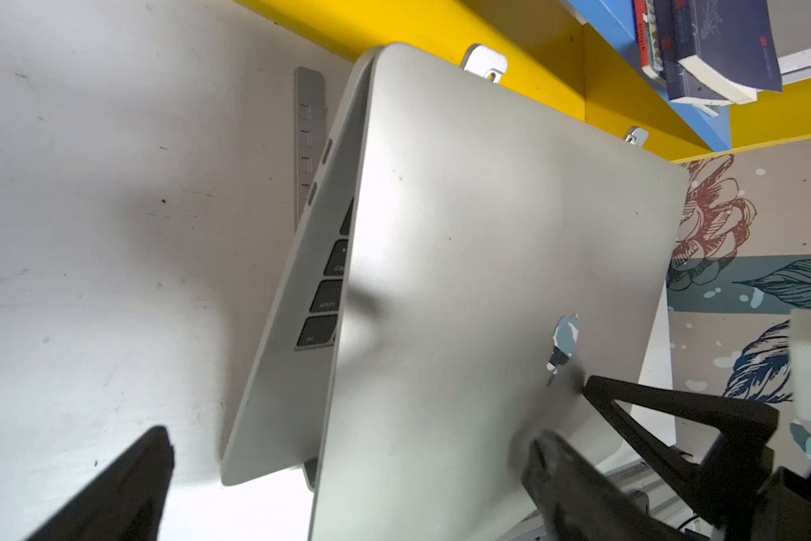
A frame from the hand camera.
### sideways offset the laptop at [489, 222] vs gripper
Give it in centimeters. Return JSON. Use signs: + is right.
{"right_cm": 5.0}

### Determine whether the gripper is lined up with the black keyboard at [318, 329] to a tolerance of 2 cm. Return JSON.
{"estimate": false}

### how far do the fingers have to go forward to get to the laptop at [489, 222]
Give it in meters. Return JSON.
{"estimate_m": 0.067}

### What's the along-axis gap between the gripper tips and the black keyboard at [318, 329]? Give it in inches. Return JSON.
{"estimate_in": 2.8}

